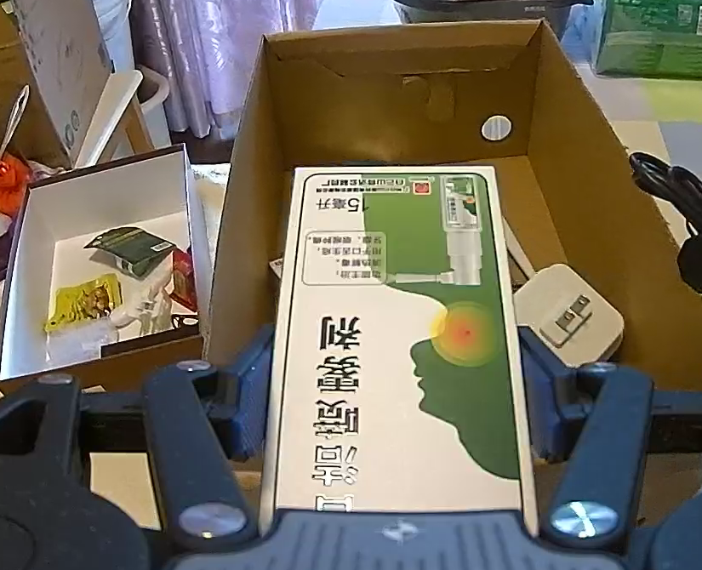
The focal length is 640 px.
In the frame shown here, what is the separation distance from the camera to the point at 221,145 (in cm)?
181.0

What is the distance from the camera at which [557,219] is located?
1.467 ft

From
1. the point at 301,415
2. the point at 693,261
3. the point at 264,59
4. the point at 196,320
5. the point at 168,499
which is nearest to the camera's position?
the point at 168,499

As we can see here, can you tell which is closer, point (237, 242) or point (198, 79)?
point (237, 242)

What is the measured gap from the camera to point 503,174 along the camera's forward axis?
1.635 feet

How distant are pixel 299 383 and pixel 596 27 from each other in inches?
22.64

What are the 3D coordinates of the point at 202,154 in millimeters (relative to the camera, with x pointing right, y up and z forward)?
(-439, 372, 1796)

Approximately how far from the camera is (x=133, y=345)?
70.3cm

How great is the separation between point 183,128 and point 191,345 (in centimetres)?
129.3

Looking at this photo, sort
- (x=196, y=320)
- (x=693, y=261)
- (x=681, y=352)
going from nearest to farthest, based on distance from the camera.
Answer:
(x=693, y=261) → (x=681, y=352) → (x=196, y=320)

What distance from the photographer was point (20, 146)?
101.1 cm

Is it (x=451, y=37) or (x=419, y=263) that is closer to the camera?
(x=419, y=263)

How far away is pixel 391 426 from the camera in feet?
0.409

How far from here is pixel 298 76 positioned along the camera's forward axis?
0.449m

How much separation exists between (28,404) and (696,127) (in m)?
0.599

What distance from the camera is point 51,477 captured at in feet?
0.225

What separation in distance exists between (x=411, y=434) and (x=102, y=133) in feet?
4.016

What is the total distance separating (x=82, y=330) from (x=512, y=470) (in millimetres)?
739

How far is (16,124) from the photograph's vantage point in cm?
94.1

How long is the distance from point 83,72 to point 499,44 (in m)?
1.027

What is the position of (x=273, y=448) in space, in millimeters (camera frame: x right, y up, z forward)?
(-16, -33, 124)

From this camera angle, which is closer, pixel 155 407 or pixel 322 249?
pixel 155 407

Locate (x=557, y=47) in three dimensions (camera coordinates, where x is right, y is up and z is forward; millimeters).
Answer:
(140, 160, 394)
